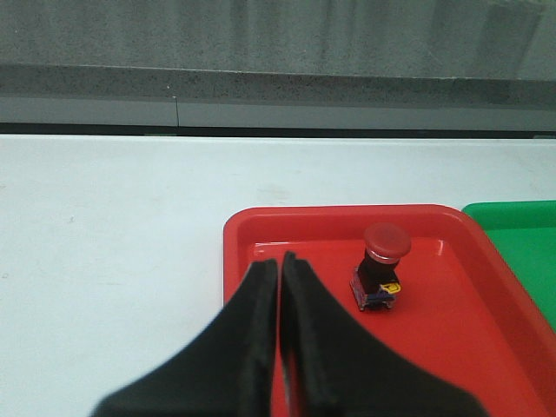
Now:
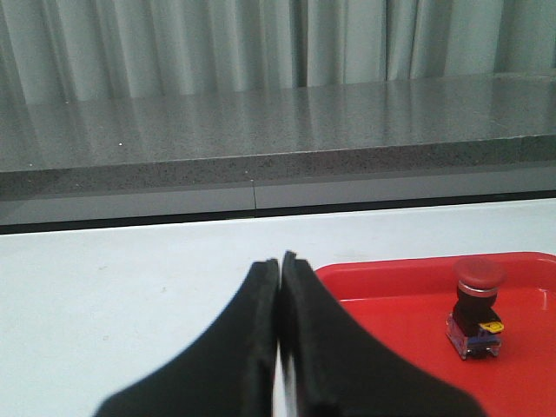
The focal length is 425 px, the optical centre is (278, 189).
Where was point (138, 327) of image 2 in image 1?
[42, 264]
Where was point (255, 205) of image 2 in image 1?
[176, 122]
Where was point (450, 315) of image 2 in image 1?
[355, 270]
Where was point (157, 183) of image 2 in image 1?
[62, 90]
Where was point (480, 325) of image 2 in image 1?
[380, 285]
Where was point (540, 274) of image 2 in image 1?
[442, 226]
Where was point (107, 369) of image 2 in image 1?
[7, 312]
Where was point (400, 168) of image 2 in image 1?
[333, 98]
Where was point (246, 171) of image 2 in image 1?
[168, 86]
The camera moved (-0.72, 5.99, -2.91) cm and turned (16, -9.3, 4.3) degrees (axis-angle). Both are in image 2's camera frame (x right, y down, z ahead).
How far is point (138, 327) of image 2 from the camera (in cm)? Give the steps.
Same point in image 1: (42, 264)
Lens distortion: small
Without the rotation = (42, 264) rotated by (-16, 9.3, -4.3) degrees = (119, 401)
Shift in y = 401 - 327 = 74 px
Pixels from centre = 401 - 189 = 212 px
Depth = (focal length * move down - pixels from centre * move ahead) / shift = (425 * 5.99 - 212 * (-2.91)) / 74 = (2545.75 - (-616.92)) / 74 = 3162.67 / 74 = 42.7 cm
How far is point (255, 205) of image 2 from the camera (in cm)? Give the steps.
Same point in image 1: (176, 122)
Lens distortion: small
Without the rotation = (176, 122) rotated by (-16, 9.3, -4.3) degrees = (247, 247)
Shift in y = 247 - 205 = 42 px
Pixels from centre = 247 - 189 = 58 px
Depth = (focal length * move down - pixels from centre * move ahead) / shift = (425 * 5.99 - 58 * (-2.91)) / 42 = (2545.75 - (-168.78)) / 42 = 2714.53 / 42 = 64.6 cm
